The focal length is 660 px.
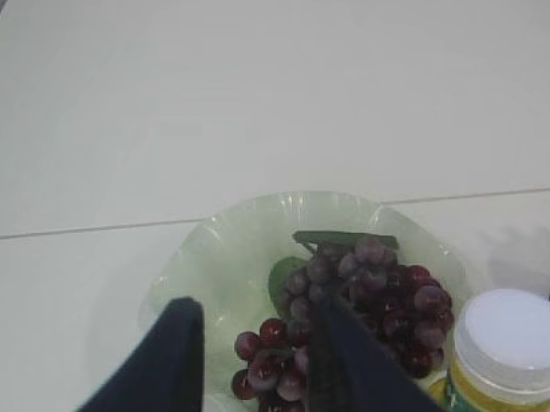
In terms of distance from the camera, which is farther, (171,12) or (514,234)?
(171,12)

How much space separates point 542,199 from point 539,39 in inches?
12.05

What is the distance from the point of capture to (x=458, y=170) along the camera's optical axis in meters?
0.63

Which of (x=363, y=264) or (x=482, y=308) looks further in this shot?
(x=363, y=264)

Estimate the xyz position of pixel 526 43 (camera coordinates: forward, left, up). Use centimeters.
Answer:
(80.7, -30.4, 19.7)

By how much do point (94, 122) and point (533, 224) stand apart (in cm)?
45.6

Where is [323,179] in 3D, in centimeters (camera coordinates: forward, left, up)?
(62.9, -4.6, 2.5)

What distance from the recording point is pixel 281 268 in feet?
1.68

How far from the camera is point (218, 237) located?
510 mm

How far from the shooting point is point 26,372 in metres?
0.48

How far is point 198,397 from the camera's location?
0.366 feet

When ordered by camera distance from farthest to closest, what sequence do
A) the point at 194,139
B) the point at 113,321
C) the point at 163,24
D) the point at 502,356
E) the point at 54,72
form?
the point at 163,24 → the point at 54,72 → the point at 194,139 → the point at 113,321 → the point at 502,356

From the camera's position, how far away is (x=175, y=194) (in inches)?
24.43

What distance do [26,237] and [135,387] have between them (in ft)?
1.77

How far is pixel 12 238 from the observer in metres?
0.58

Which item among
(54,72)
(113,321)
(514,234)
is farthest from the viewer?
(54,72)

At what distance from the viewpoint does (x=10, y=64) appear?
0.82m

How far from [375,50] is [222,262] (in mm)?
418

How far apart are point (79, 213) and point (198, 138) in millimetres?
152

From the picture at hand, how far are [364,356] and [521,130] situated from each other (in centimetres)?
63.2

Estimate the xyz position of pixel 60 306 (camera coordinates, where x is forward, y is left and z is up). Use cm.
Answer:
(52.4, 17.1, -8.0)

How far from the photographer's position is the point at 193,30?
87.4 cm

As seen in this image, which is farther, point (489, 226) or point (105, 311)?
point (489, 226)
